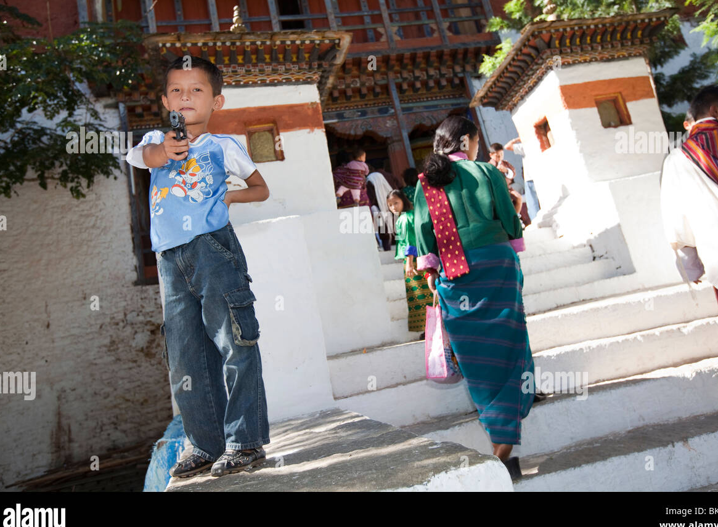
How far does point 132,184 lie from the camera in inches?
361

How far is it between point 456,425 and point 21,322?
308 inches

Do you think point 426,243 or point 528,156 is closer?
point 426,243

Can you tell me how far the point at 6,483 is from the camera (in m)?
7.82

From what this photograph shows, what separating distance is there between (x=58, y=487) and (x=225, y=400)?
7.09 metres

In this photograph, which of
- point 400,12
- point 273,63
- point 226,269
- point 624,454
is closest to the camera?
point 226,269

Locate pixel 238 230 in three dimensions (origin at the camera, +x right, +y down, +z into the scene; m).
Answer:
(-0.82, -0.23, 3.71)

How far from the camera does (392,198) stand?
549cm

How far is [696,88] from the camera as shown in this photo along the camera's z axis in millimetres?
9036

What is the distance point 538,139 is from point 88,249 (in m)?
7.12

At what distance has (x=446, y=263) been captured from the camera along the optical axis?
2.92 m

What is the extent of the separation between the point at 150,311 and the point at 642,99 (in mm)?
7695

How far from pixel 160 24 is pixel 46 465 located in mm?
7823

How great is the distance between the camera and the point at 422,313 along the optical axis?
4.54 m

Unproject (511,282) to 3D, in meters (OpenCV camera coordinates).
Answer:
(0.80, 0.10, 2.82)

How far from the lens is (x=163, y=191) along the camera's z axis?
2.15 m

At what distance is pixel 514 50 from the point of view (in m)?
6.46

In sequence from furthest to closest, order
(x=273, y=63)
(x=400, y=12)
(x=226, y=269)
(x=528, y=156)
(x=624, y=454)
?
1. (x=400, y=12)
2. (x=528, y=156)
3. (x=273, y=63)
4. (x=624, y=454)
5. (x=226, y=269)

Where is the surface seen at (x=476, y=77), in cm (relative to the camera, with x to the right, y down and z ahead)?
(245, -389, 1121)

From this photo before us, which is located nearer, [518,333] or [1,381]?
[518,333]

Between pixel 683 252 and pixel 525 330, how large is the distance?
4.13 feet

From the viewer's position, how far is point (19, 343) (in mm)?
8342
